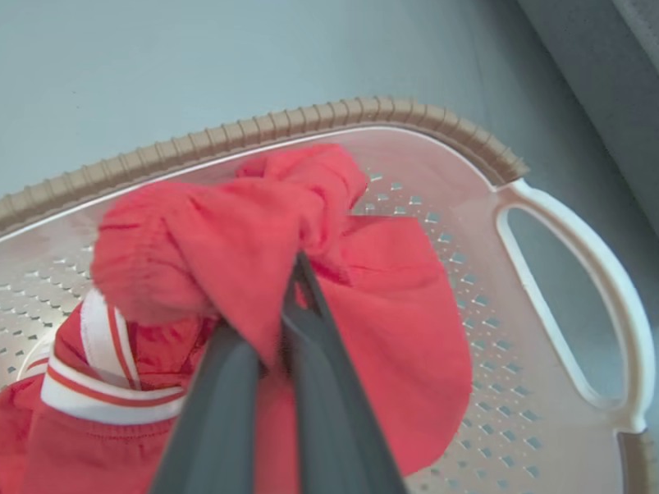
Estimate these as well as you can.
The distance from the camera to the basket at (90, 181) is 14.1cm.
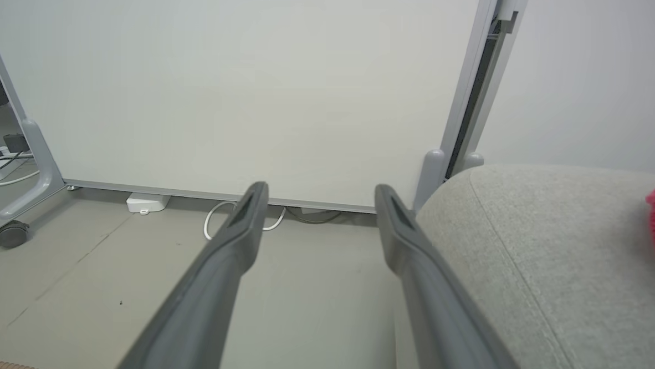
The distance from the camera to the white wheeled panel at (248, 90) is 53.0cm.
